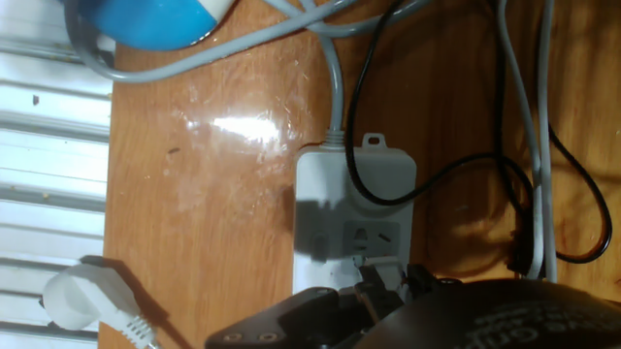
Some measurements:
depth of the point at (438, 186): 0.287 meters.
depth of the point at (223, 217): 0.284 meters.
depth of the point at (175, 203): 0.281 meters.
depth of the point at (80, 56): 0.252 meters.
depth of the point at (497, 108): 0.278 meters.
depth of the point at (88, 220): 0.283 meters.
